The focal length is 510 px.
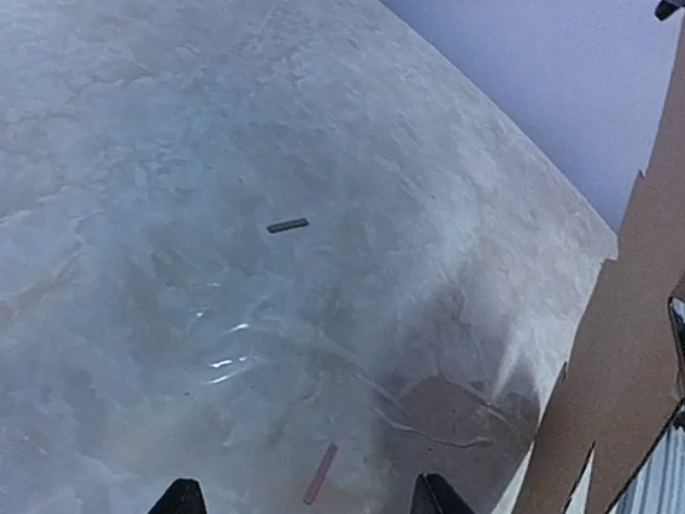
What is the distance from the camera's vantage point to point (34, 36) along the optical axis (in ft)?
0.95

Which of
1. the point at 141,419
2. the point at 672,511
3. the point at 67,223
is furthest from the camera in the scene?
the point at 672,511

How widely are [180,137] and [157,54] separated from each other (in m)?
0.09

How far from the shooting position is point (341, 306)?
0.30 m

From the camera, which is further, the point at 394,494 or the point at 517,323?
the point at 517,323

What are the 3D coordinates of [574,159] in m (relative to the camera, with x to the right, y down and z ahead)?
(0.346, -0.142, 0.687)

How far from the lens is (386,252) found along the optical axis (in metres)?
0.35

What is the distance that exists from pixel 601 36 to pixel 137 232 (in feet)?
2.10

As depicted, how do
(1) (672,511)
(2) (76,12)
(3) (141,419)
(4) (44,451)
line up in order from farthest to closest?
(1) (672,511) > (2) (76,12) > (3) (141,419) > (4) (44,451)

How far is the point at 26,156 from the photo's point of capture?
0.24 m

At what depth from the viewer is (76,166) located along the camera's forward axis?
0.25 m

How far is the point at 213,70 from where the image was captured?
0.36m

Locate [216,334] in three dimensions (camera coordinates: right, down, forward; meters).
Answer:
(-0.063, 0.039, 0.245)

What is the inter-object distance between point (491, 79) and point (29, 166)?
646mm

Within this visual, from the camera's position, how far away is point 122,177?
26.7 cm

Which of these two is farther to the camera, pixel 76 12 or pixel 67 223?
pixel 76 12

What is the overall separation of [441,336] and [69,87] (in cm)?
29.7

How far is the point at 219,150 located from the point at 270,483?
0.21 meters

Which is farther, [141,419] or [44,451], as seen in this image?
[141,419]

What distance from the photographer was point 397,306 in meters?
0.33

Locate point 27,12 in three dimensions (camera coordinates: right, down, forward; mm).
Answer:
(-235, -187, 298)

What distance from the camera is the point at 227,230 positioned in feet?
0.94

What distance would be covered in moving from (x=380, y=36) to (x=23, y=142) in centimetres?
45.1
